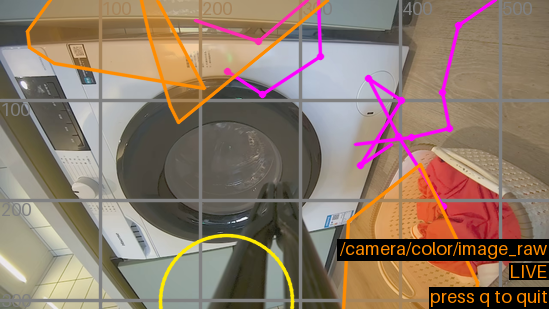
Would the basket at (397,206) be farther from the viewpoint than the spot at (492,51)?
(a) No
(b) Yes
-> (b) Yes
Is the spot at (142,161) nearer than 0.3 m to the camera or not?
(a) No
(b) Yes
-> (a) No
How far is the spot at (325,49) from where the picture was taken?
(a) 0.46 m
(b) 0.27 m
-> (a) 0.46 m
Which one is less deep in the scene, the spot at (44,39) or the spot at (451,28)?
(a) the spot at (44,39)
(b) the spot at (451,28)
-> (a) the spot at (44,39)
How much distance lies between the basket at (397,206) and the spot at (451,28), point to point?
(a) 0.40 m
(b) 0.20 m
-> (a) 0.40 m
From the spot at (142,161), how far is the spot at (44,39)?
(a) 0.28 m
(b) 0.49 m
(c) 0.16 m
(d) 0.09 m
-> (a) 0.28 m
